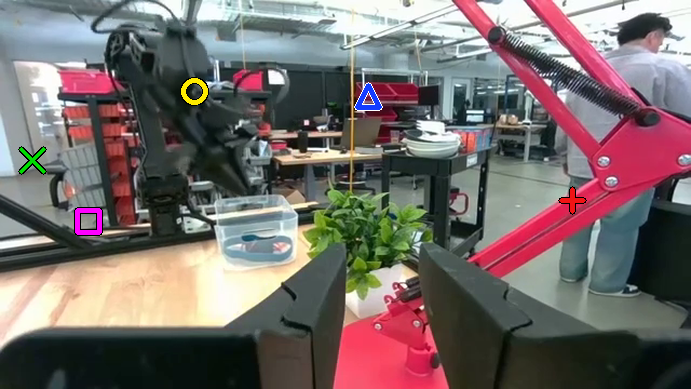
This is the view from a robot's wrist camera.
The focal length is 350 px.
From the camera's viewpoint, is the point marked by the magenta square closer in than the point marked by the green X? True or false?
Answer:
True
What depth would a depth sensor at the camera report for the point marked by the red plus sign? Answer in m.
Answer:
About 0.23 m
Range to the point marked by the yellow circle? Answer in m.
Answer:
About 0.46 m
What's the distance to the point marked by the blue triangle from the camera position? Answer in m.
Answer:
About 4.60 m
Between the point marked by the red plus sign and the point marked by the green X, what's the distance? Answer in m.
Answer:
About 6.05 m
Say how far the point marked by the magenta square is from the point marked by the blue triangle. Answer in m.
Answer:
About 3.34 m
